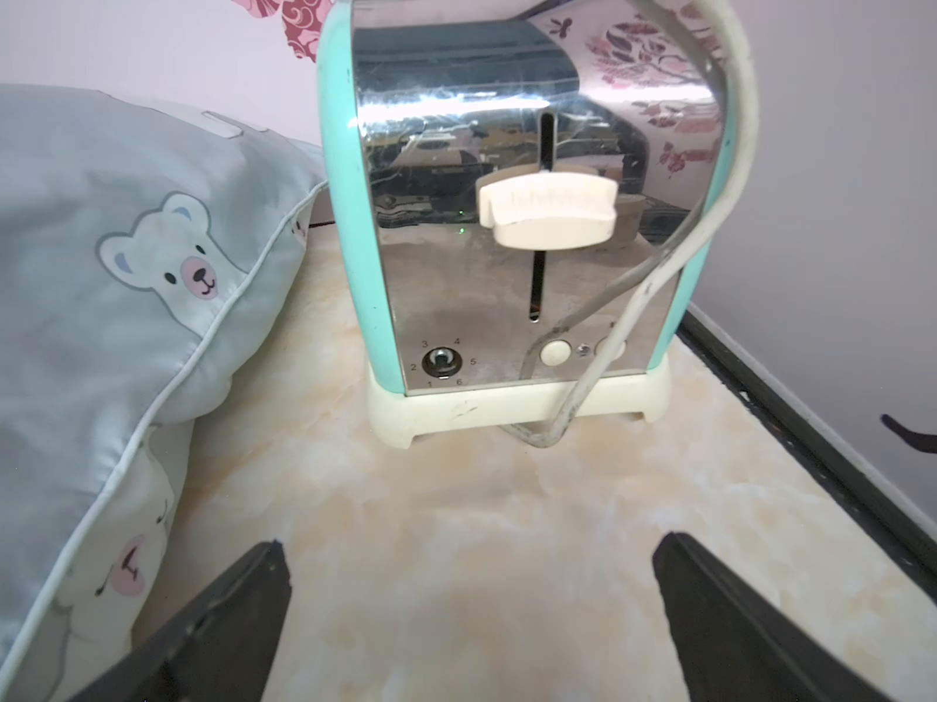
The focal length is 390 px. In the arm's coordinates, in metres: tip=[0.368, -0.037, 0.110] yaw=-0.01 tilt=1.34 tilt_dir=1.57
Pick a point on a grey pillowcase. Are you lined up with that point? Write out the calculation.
Grey pillowcase: at (118, 220)
Where the gripper would land if lowered straight down: (487, 678)
Offset right in the picture ≈ -0.169 m
Offset up in the picture ≈ 0.133 m
Picture right, in the arm's axes = (cos(yaw), sin(yaw)) = (cos(-0.01), sin(-0.01)) = (1.000, -0.010)
Picture up, in the arm's axes = (-sin(yaw), cos(yaw)) = (0.010, 1.000)
Move = offset right × picture right + offset up × picture up = -0.169 × (1.000, -0.010) + 0.133 × (0.010, 1.000) = (-0.168, 0.135) m
Goal = tip + move = (0.368, -0.037) + (-0.168, 0.135) = (0.200, 0.098) m
Distance to move = √((-0.168)² + 0.135²) = 0.216 m
Lined up (within 0.02 m)? 0.216 ≥ 0.02, so no
